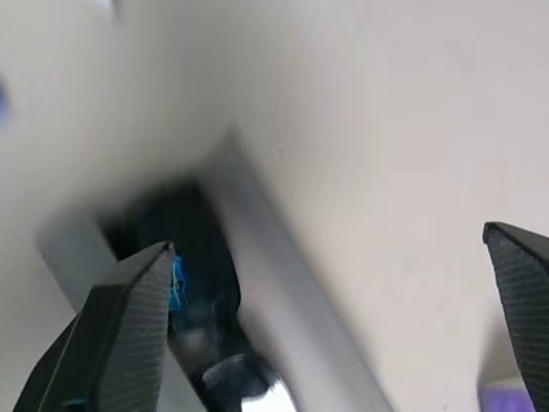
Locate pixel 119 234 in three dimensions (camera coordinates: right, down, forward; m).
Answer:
(-0.067, 0.013, 0.244)

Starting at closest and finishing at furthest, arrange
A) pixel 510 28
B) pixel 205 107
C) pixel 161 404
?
pixel 161 404 → pixel 205 107 → pixel 510 28

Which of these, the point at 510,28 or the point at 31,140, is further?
the point at 510,28

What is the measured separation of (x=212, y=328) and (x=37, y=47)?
0.15 meters

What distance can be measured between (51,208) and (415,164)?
7.76 inches

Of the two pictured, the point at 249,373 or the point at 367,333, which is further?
the point at 367,333

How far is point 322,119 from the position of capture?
0.30 metres

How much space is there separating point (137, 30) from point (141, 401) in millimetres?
214

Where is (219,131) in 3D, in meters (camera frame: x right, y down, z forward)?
(-0.027, -0.036, 0.277)

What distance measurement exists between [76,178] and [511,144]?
267 millimetres

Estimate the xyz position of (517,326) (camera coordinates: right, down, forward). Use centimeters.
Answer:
(5.0, 2.5, 11.1)

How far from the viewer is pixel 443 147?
0.33 m

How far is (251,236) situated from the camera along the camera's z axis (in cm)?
26.9

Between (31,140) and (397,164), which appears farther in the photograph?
(397,164)

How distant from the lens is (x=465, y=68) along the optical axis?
1.176 ft

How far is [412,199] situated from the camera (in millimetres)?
314

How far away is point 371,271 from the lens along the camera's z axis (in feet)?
0.95

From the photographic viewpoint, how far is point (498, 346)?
12.24 inches

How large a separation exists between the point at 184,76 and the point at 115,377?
8.24 inches

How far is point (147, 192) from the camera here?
25.5 centimetres

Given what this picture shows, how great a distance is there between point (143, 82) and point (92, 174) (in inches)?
2.07

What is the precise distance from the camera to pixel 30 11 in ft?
0.84

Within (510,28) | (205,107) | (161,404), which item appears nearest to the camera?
(161,404)
